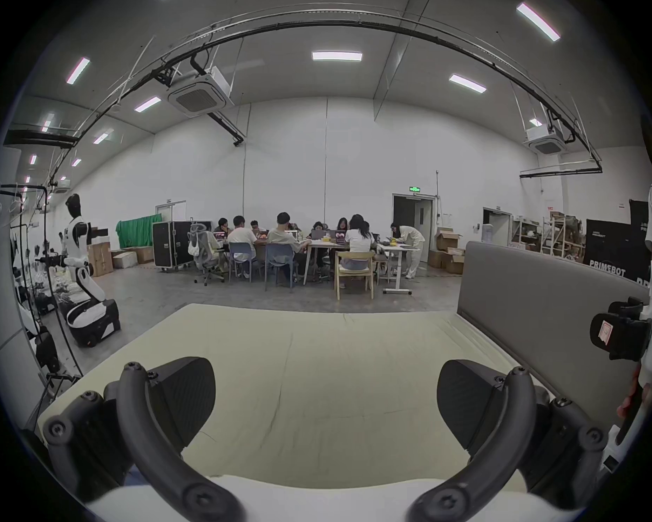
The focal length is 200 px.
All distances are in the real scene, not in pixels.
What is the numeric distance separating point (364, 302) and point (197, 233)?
3035 mm

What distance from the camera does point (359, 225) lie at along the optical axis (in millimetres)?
2889

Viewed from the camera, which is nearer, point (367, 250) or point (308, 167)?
point (367, 250)

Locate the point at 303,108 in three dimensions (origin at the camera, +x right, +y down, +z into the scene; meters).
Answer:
(-0.757, -4.949, 5.206)

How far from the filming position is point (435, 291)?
3213 mm

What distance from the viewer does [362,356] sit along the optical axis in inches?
31.67

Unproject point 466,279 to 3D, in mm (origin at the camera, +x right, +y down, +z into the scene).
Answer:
(941, 120, 1122)

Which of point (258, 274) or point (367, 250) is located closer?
point (367, 250)

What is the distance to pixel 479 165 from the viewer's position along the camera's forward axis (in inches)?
211.03

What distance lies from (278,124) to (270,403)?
22.759ft

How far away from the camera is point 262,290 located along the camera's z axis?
127.24 inches

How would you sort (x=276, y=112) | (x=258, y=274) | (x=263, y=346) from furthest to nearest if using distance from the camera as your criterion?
(x=276, y=112) → (x=258, y=274) → (x=263, y=346)

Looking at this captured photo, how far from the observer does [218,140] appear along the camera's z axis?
537.9cm

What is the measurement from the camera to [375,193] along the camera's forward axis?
224.21 inches

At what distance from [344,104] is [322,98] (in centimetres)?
73.9

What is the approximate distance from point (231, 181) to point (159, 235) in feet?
9.398

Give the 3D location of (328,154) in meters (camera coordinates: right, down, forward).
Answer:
(0.072, -3.239, 5.493)

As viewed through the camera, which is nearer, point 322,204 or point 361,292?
point 361,292

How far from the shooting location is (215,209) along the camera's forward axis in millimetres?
5804

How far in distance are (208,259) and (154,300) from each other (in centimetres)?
125.9

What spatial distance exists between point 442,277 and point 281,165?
548.7 centimetres

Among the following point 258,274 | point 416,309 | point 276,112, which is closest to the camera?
point 416,309

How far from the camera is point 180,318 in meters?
1.040
